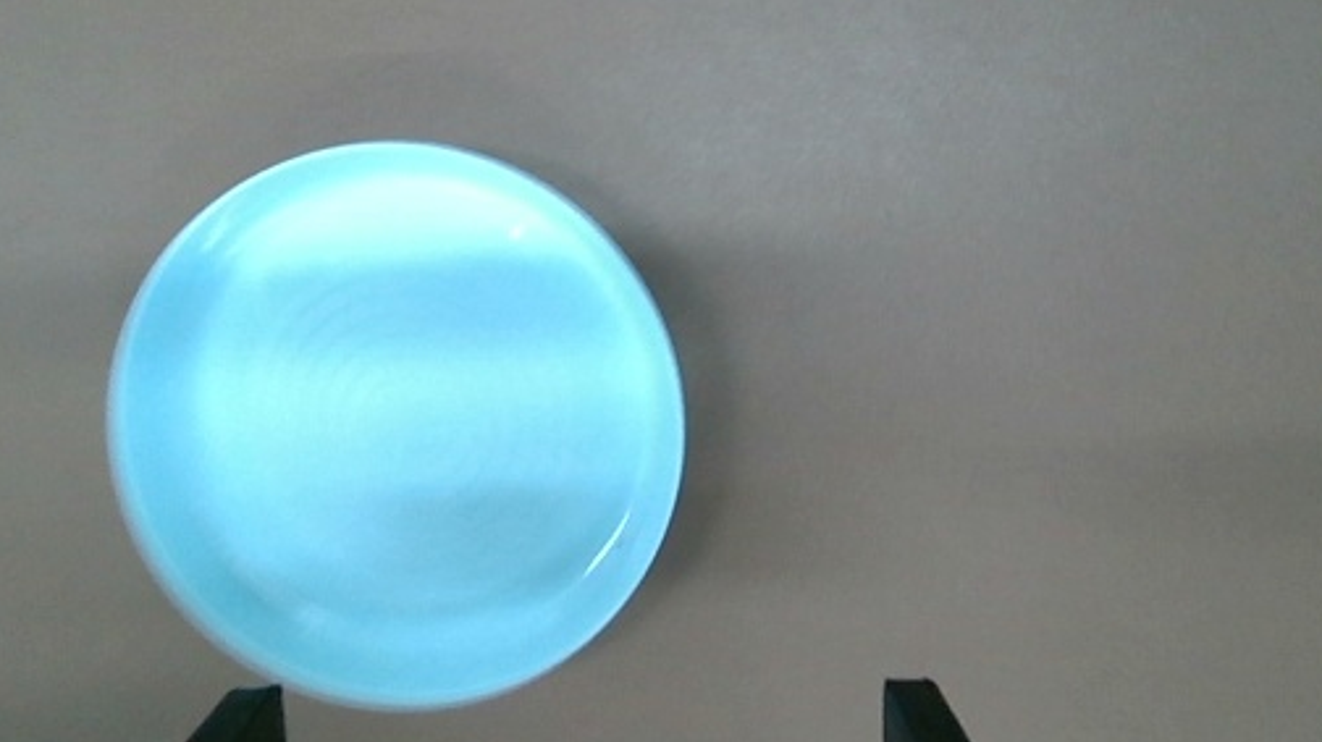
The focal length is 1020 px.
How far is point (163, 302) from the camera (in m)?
0.335
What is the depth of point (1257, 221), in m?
0.331
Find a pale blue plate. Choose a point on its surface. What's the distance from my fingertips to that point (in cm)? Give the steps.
Where the fingertips would meet: pixel (585, 701), depth: about 16.4 cm
Pale blue plate: pixel (397, 418), depth: about 34.4 cm
Forward = object depth - fingertip depth = 34.4 - 16.4 = 18.0 cm
Right of the fingertips: about -7.5 cm
Down from the fingertips: about -3.1 cm
Distance = sqrt(forward^2 + right^2 + down^2) = sqrt(18.0^2 + (-7.5)^2 + (-3.1)^2) = 19.7 cm
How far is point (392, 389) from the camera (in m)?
0.343
